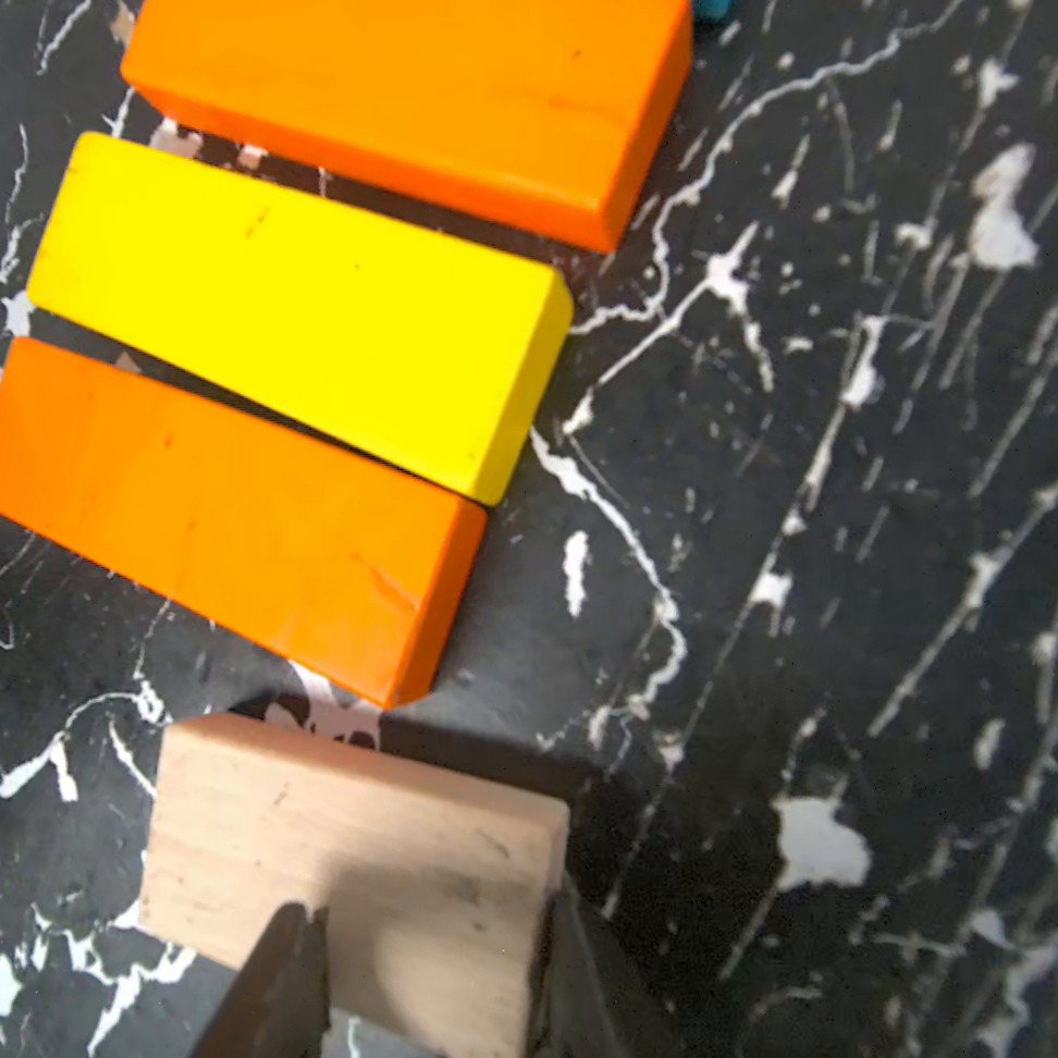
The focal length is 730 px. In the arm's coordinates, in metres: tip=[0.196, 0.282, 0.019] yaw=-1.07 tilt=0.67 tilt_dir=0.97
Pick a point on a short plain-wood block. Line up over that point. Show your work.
Short plain-wood block: at (329, 832)
Going straight down, the gripper lands at: (445, 938)
Offset right in the picture: about -0.012 m
Offset up in the picture: about 0.013 m
Picture right, in the arm's axes = (cos(yaw), sin(yaw)) = (cos(-1.07), sin(-1.07)) = (0.480, -0.877)
Picture up, in the arm's axes = (-sin(yaw), cos(yaw)) = (0.877, 0.480)
Move = offset right * picture right + offset up * picture up = -0.012 * (0.480, -0.877) + 0.013 * (0.877, 0.480) = (0.006, 0.017) m
Target = tip + move = (0.196, 0.282) + (0.006, 0.017) = (0.202, 0.299) m
Distance to move = sqrt(0.006^2 + 0.017^2) = 0.018 m
Lined up before the move (within 0.02 m)? 0.018 < 0.02, so yes
